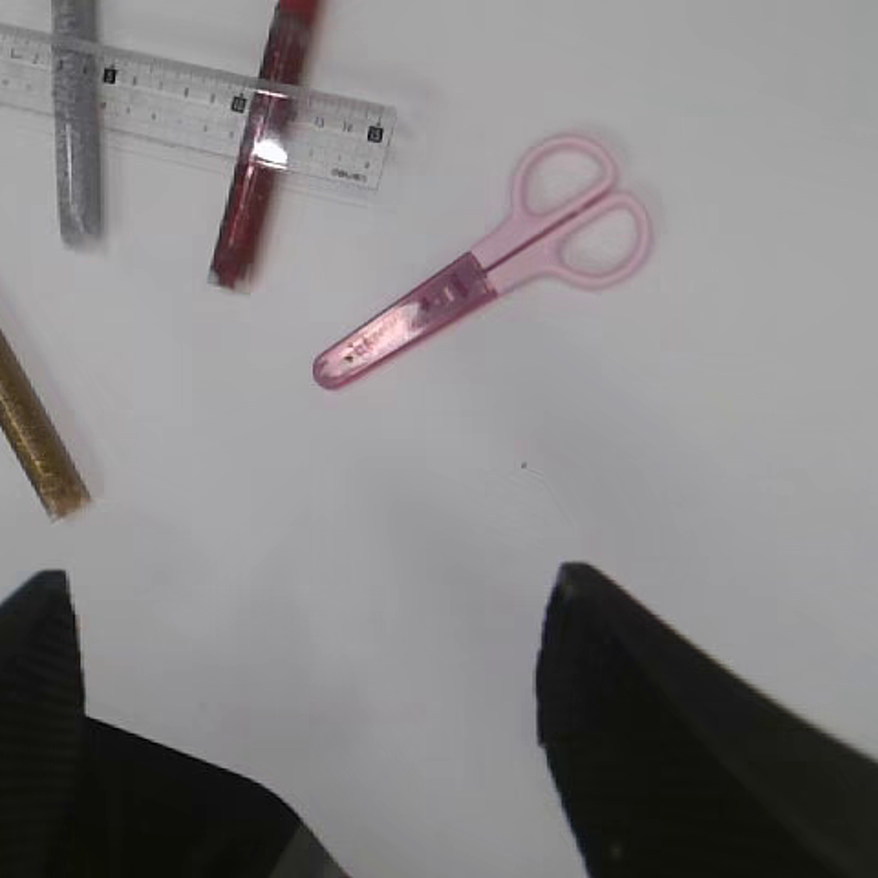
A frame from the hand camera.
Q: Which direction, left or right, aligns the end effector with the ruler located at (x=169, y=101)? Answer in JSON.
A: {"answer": "left"}
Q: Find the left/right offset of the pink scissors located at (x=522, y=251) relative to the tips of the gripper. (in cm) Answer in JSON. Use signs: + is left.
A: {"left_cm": -7.8}
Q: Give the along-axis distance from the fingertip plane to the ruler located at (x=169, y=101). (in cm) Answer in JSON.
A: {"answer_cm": 23.8}
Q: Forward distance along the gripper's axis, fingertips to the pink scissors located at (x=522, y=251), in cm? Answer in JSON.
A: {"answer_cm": 19.8}
